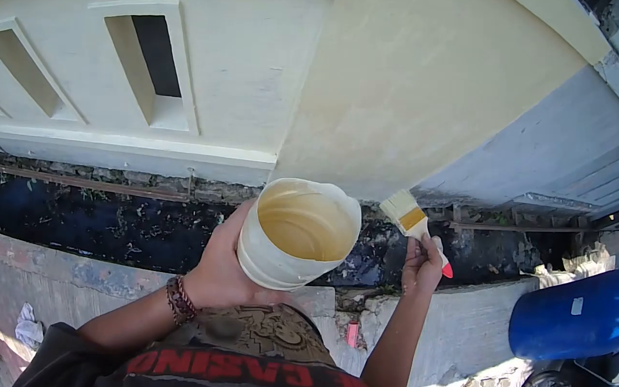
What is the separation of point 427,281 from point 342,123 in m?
0.53

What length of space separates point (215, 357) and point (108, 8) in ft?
2.02

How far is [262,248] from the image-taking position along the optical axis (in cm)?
22.2

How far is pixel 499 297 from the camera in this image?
152.4 cm

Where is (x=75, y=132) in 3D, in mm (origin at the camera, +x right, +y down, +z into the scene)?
(-890, -222, 862)

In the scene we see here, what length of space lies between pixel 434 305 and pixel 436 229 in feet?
2.09

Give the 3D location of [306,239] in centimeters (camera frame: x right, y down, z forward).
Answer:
(-0.3, 5.0, 32.8)

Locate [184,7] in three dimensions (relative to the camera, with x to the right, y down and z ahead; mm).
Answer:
(-229, -353, 447)

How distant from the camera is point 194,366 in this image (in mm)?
201

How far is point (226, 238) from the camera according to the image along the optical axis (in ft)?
0.92

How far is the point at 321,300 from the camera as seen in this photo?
1.35 metres

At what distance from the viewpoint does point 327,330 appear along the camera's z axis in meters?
1.31

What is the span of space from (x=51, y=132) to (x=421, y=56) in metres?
1.32

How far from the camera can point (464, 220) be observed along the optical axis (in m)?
1.77

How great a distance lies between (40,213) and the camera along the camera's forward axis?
4.083ft

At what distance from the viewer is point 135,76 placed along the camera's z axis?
2.233 feet
